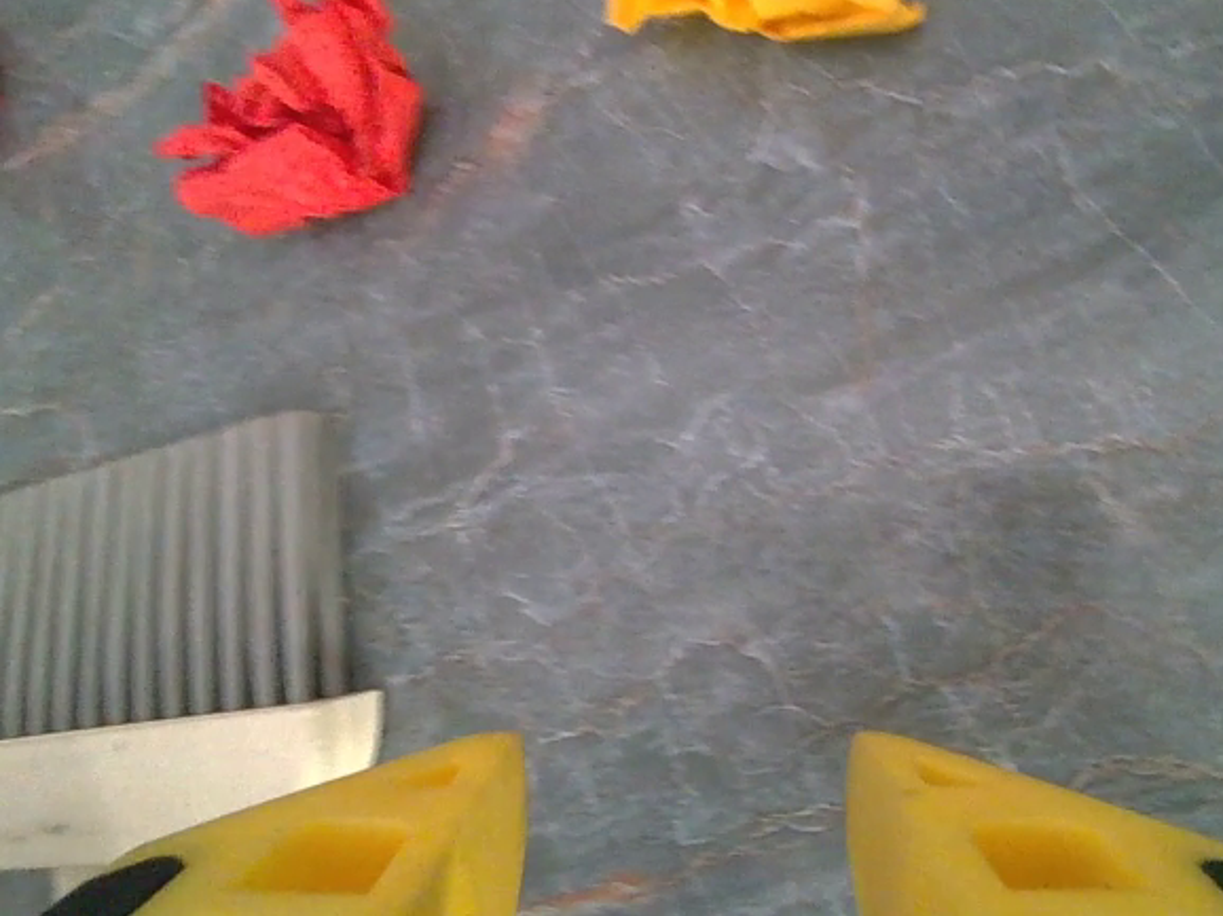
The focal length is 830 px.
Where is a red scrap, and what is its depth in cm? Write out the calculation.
Pixel: (307, 140)
Endpoints: (161, 140), (408, 73)
Apparent size = √((408 - 161)² + (140 - 73)²) = 256 px
Actual size ≈ 5.8 cm
Depth = focal length · actual size / apparent size = 830 · 5.8 / 256 = 18.8 cm
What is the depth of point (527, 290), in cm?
18.5
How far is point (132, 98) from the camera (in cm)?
23.9
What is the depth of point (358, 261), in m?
0.204
